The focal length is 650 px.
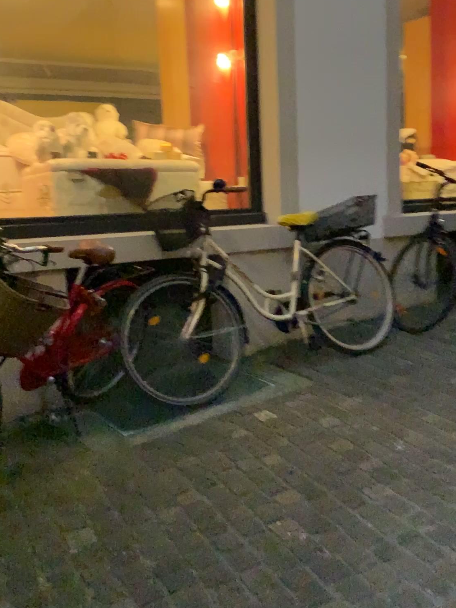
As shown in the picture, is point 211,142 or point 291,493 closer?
point 291,493

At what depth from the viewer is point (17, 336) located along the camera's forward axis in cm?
244

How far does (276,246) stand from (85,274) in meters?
1.17

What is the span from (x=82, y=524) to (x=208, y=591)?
1.99 ft

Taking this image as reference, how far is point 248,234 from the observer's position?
400 cm

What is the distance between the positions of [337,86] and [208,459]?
275cm

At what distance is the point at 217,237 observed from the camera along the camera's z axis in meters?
4.00

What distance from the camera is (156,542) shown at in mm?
2225

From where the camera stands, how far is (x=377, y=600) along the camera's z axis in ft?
6.14

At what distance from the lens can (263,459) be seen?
8.98ft

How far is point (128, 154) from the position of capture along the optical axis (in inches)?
152

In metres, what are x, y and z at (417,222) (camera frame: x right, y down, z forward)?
(1.36, -0.59, 4.65)

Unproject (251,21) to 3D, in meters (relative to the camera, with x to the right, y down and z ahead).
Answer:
(0.15, -1.80, 4.09)

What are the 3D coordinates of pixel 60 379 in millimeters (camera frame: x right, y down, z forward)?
(-866, 388, 3409)

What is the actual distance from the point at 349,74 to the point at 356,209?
46.2 inches

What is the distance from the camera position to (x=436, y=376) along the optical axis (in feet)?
11.5

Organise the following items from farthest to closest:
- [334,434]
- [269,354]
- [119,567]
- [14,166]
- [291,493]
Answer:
1. [269,354]
2. [14,166]
3. [334,434]
4. [291,493]
5. [119,567]

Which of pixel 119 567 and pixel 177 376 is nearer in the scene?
pixel 119 567

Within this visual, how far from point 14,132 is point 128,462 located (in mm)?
1759

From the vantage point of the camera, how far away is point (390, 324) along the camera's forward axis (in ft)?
14.0

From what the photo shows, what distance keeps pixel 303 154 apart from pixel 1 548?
2959mm

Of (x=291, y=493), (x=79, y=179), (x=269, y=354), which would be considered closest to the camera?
(x=291, y=493)

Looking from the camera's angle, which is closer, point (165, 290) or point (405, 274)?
point (165, 290)
